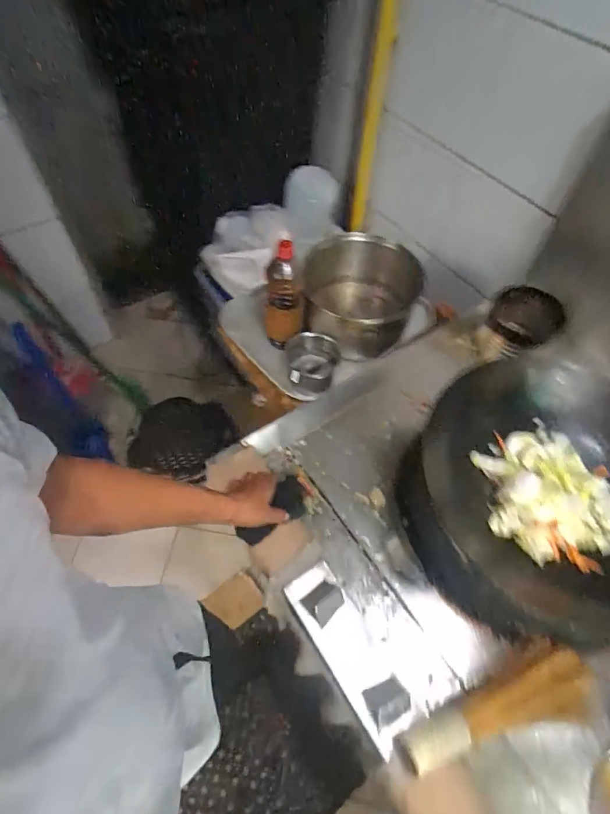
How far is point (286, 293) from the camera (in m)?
0.91
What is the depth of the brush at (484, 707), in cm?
60.9
